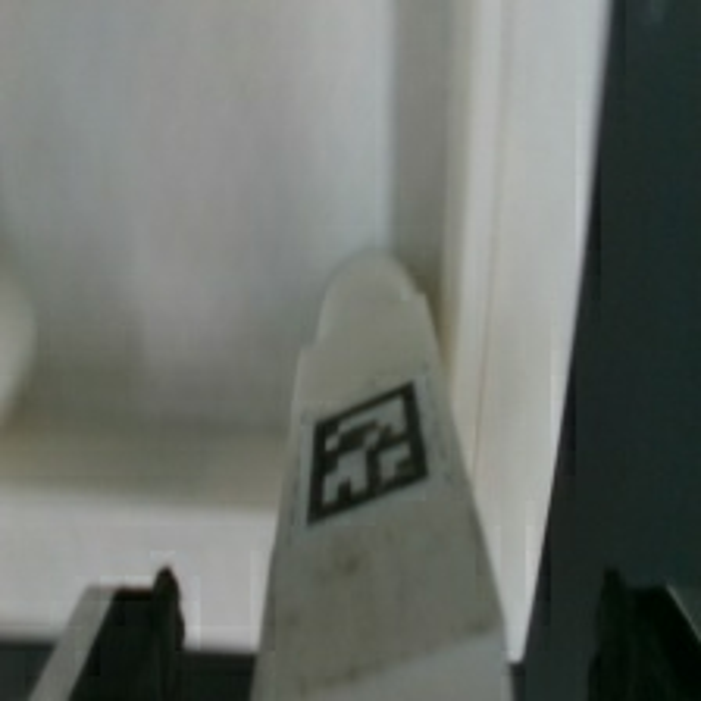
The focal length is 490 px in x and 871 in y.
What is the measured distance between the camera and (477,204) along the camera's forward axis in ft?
0.37

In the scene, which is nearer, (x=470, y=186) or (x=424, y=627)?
(x=424, y=627)

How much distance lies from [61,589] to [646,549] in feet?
0.59

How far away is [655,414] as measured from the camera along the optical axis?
6.19 inches

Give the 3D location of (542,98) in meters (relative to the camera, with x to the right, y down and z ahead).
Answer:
(0.041, -0.030, 0.108)

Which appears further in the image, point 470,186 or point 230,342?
point 230,342

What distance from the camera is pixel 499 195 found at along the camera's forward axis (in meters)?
0.11

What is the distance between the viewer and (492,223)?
0.11 meters

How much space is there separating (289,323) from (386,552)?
0.08 meters

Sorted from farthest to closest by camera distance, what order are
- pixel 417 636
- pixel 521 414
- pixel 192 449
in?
pixel 192 449 → pixel 521 414 → pixel 417 636

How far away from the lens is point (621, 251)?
14.5 cm

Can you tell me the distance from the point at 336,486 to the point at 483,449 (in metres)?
0.06

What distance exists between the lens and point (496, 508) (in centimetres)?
13.1

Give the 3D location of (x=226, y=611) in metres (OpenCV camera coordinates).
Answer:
(-0.035, 0.041, 0.135)

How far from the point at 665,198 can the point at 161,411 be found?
152mm

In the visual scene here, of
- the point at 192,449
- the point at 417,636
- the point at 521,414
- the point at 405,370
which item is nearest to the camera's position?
the point at 417,636

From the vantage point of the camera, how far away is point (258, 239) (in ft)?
0.46

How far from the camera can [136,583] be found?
132 millimetres

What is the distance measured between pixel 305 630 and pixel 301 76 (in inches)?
3.51

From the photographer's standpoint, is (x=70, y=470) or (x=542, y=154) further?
(x=70, y=470)

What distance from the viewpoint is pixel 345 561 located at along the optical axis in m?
0.07

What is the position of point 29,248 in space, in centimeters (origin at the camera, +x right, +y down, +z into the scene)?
(-9.2, -1.5, 13.9)

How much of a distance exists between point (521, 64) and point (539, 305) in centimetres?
3.2
